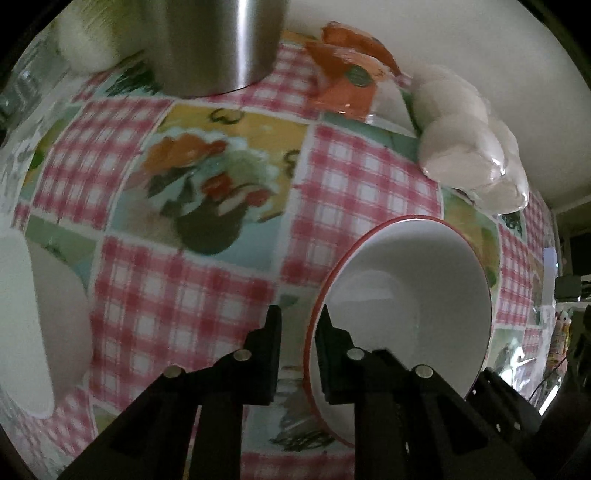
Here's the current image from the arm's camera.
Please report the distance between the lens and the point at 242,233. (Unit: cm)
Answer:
Roughly 13.4 centimetres from the viewpoint.
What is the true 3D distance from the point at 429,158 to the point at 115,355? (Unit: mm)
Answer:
Looks like 273 millimetres.
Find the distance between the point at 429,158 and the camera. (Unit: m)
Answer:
Maybe 0.146 metres.
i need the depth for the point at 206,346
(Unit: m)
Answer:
Roughly 0.120 metres from the viewpoint.
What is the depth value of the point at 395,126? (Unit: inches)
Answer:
It's roughly 6.0 inches from the lens.
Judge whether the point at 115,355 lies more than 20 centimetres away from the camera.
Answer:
No
